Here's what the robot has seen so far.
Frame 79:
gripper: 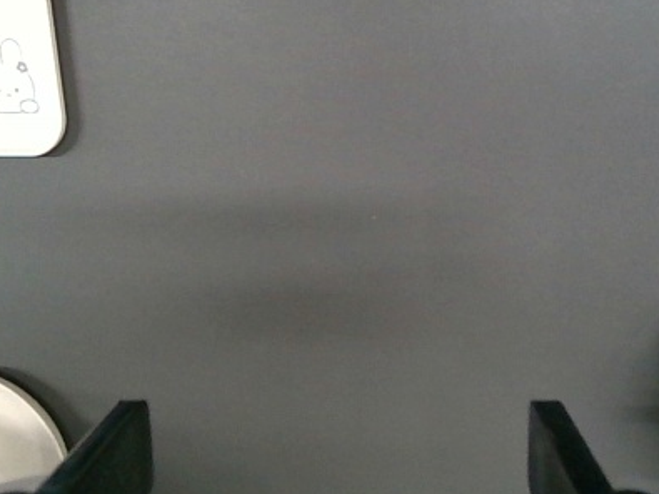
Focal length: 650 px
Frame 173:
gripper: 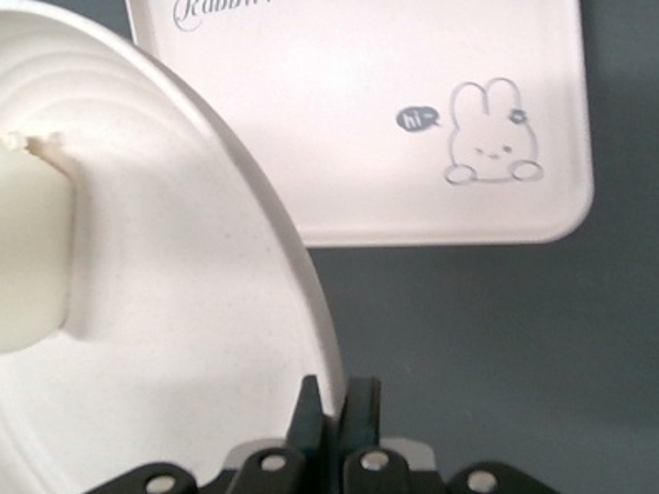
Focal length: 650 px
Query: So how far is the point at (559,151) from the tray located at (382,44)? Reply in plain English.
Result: distance from the point at (559,151) to the tray located at (382,44) is roughly 0.127 meters
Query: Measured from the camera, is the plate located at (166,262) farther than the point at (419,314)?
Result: no
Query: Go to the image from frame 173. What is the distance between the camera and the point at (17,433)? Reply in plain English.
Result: The point at (17,433) has a depth from the camera of 0.249 meters.
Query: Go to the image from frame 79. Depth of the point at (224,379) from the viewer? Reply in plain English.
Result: The camera sees the point at (224,379) at a depth of 0.600 meters.
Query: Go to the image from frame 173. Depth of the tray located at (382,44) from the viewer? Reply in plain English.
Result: The tray located at (382,44) sits 0.396 meters from the camera.
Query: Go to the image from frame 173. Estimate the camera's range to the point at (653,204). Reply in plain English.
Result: As far as I can tell, the point at (653,204) is 0.360 meters from the camera.
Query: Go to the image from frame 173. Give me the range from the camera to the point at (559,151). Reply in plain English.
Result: The photo places the point at (559,151) at a depth of 0.371 meters.
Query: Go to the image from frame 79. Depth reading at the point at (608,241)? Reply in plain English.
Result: From where the picture was taken, the point at (608,241) is about 0.484 meters away.
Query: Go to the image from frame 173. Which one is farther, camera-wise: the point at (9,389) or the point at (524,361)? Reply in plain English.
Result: Between the point at (9,389) and the point at (524,361), the more distant from the lens is the point at (524,361).
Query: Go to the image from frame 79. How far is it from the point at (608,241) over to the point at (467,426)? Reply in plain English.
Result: The actual distance between the point at (608,241) and the point at (467,426) is close to 0.198 meters.
